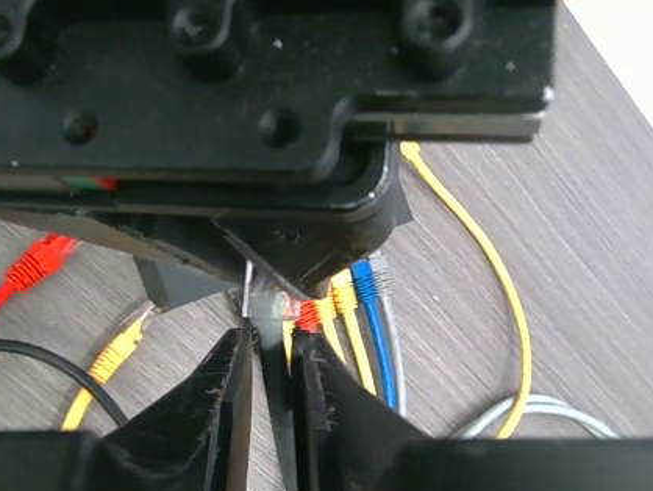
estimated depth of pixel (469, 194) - 42.9 centimetres.
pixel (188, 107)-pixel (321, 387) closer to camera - Pixel (188, 107).
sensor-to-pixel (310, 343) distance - 13.4 centimetres.
